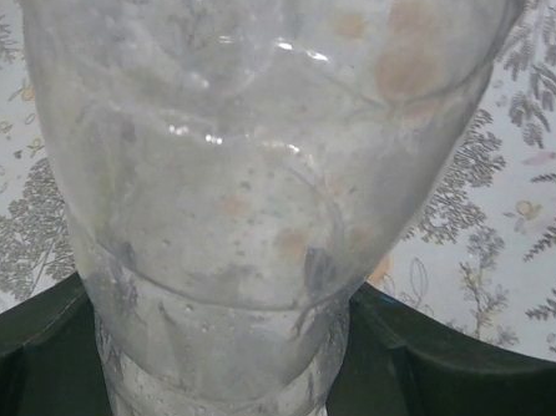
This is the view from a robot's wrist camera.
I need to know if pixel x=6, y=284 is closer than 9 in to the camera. nope
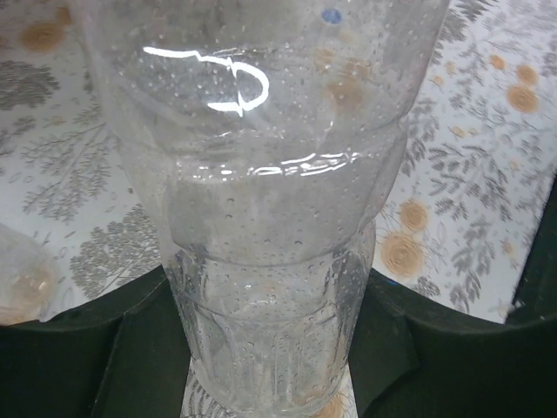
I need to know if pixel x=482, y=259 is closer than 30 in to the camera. yep
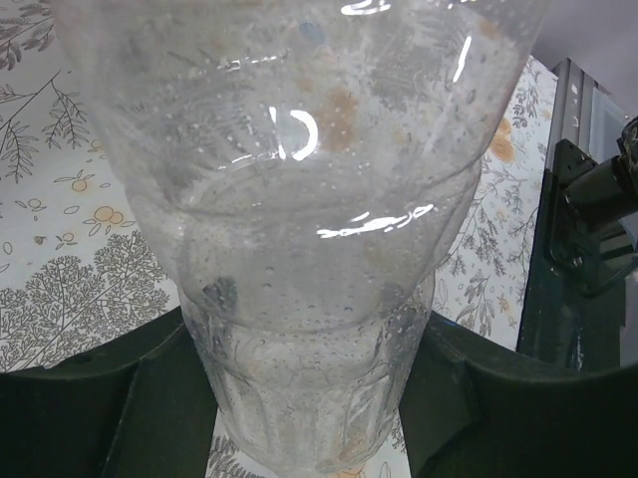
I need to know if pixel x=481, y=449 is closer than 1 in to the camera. nope
